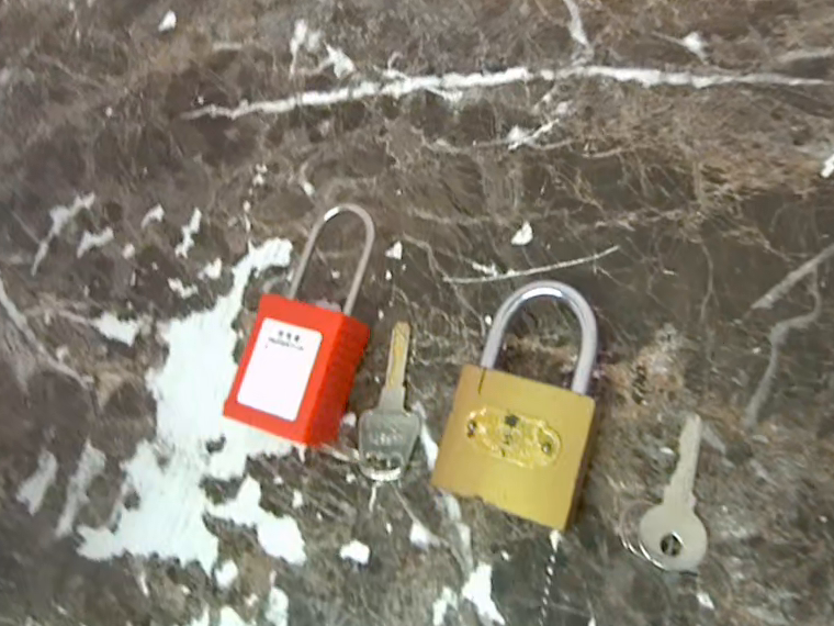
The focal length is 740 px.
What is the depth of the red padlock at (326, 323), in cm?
28.2
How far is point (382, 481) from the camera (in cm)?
26.2
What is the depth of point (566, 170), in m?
0.272
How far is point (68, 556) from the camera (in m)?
0.299
